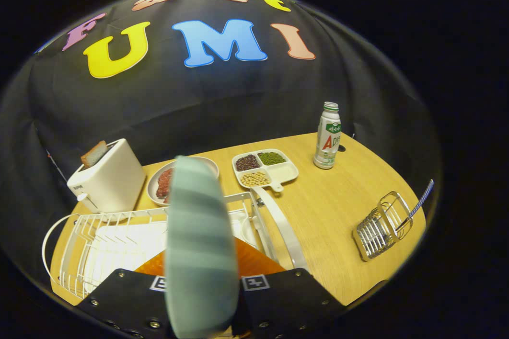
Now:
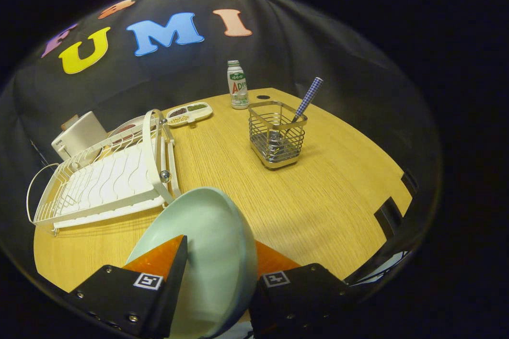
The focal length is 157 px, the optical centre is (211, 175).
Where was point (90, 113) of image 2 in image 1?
[123, 142]
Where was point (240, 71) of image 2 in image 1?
[338, 121]
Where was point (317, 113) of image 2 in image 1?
[388, 177]
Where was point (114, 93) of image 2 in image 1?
[155, 114]
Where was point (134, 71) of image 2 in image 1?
[182, 86]
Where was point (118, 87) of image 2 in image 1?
[160, 108]
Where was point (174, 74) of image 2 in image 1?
[233, 100]
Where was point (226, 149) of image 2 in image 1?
[329, 243]
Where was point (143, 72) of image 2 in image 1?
[194, 92]
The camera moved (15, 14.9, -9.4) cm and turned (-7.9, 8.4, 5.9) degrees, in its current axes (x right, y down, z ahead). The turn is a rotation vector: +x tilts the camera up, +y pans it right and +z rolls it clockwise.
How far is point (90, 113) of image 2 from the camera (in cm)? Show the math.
Same point in image 1: (123, 142)
Lens distortion: too large to triangulate
Depth by eye: about 40.9 cm
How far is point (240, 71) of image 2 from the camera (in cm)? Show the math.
Same point in image 1: (338, 121)
Lens distortion: too large to triangulate
Depth by eye: about 36.1 cm
